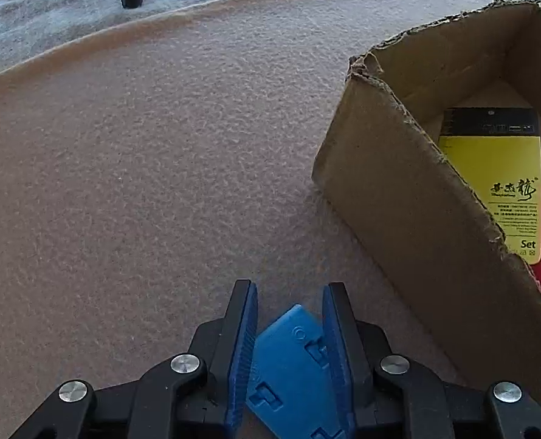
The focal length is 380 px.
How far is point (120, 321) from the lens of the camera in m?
0.12

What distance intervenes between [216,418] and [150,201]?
91 mm

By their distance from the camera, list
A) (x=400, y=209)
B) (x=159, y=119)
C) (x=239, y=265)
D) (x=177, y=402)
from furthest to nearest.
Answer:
(x=159, y=119) → (x=239, y=265) → (x=400, y=209) → (x=177, y=402)

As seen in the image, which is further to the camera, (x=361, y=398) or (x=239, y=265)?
(x=239, y=265)

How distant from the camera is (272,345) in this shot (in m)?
0.12

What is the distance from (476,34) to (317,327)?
5.52 inches

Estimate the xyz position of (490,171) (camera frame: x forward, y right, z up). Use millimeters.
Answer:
(133, 90, 19)

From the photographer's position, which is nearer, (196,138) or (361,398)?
(361,398)

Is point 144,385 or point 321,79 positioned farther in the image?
point 321,79

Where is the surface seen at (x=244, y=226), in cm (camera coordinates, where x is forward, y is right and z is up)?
(14.0, -1.0, -0.3)

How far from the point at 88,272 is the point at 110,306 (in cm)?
1.5

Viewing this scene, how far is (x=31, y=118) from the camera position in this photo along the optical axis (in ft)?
0.49

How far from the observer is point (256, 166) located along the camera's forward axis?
15.1cm

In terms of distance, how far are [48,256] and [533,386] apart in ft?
0.56

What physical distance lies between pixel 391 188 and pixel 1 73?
0.20 meters

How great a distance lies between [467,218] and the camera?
0.08 m

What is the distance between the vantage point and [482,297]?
8.8 cm

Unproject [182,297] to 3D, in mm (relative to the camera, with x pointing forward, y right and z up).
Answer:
(127, -31, -28)

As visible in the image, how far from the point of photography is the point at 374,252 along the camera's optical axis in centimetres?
13.2

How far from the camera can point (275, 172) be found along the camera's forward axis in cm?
15.1

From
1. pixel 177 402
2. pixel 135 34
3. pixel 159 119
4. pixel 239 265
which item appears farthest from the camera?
pixel 135 34

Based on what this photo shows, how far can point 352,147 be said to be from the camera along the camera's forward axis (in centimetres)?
11.0

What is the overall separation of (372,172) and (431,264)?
3.3 centimetres
